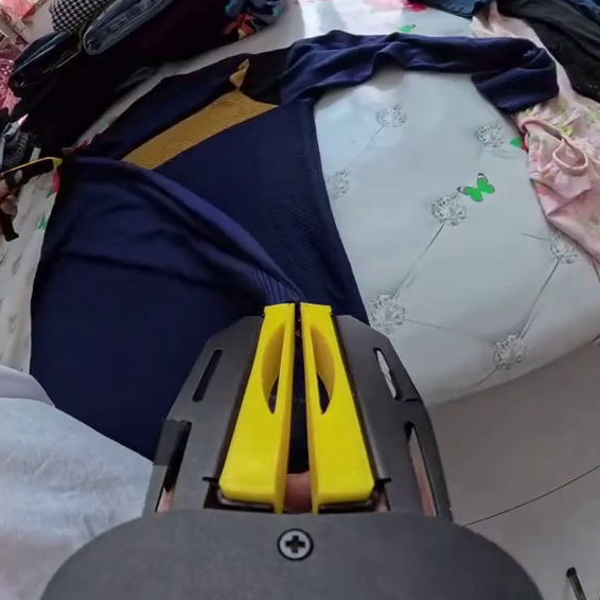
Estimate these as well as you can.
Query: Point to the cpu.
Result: Not visible.
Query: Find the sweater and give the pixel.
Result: (198,242)
